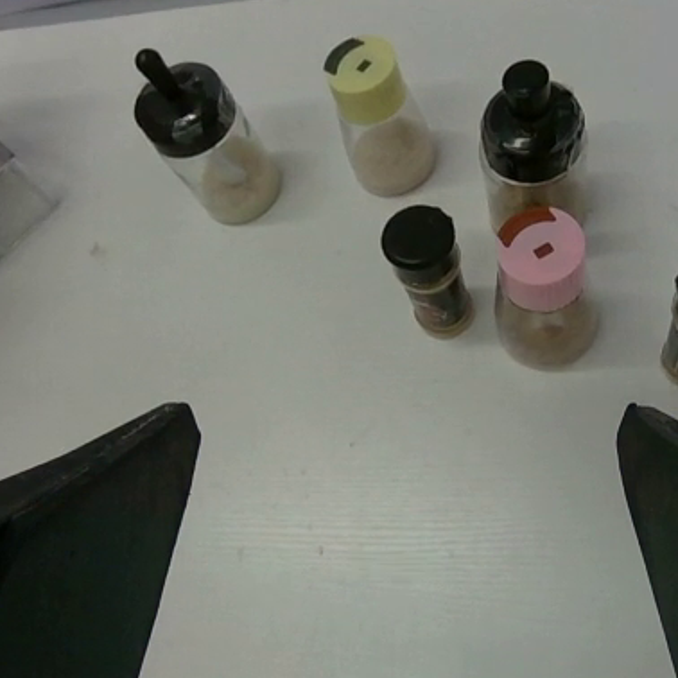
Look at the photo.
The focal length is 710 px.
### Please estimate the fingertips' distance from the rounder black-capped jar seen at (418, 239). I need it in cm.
around 24.1 cm

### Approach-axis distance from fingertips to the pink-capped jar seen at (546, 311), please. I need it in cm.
around 17.2 cm

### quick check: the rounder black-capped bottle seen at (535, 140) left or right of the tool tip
right

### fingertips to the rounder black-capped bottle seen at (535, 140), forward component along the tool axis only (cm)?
around 24.5 cm

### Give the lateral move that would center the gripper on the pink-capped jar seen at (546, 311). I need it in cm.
right: 7.6 cm

